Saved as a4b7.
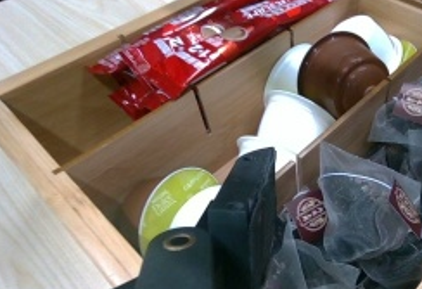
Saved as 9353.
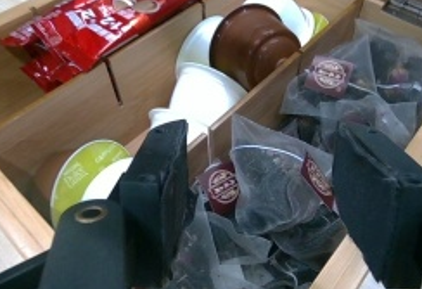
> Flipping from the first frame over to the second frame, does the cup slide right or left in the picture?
Left
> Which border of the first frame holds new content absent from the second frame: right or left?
Left
